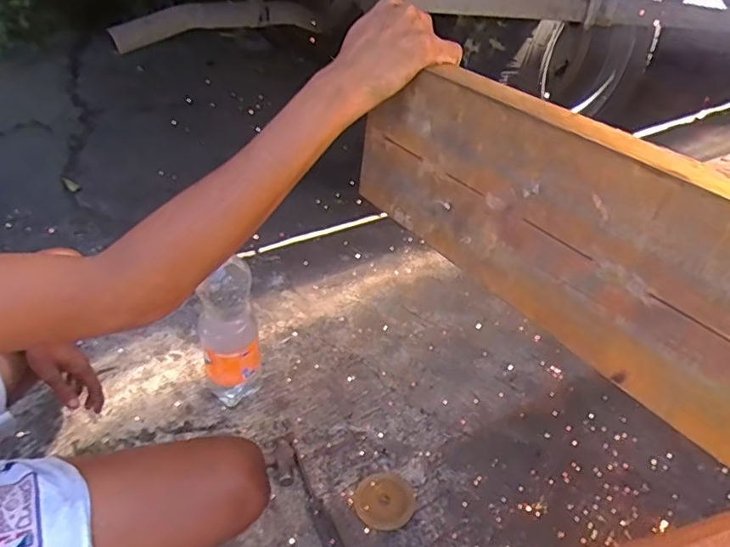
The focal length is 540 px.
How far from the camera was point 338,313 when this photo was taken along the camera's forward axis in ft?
4.081

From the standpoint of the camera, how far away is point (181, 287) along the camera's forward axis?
44.8 centimetres

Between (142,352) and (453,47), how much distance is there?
907mm

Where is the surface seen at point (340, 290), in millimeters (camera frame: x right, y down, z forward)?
(-58, 42, 1301)

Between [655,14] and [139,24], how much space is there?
1.555 m

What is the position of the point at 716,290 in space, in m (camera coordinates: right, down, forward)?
(0.200, 0.010, 0.309)

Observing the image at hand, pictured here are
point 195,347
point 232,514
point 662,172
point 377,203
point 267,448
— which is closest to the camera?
point 662,172

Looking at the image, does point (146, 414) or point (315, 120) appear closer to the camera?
point (315, 120)

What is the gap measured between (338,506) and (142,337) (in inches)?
21.54

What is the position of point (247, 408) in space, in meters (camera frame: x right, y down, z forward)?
(-0.222, 0.254, 1.026)

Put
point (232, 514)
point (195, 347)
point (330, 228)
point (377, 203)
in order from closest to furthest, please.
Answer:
1. point (377, 203)
2. point (232, 514)
3. point (195, 347)
4. point (330, 228)

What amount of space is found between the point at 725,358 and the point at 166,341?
1.031m

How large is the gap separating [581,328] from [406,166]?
21.5cm

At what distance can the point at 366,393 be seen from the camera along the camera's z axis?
1.063 metres

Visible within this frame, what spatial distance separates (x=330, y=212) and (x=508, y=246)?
1.091m

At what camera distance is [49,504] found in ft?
1.816

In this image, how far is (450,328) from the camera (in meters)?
1.231

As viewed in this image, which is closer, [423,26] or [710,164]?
[710,164]

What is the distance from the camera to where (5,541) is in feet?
1.740

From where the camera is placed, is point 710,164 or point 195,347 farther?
point 195,347

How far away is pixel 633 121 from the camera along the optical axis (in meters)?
1.900

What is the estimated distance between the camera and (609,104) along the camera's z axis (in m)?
1.874

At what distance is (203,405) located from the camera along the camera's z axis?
3.327 feet
